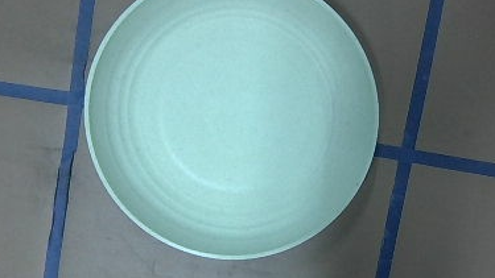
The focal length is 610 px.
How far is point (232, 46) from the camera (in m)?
0.43
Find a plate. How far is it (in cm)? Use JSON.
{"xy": [232, 98], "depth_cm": 43.9}
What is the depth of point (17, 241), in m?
0.45
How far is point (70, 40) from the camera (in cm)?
43.6
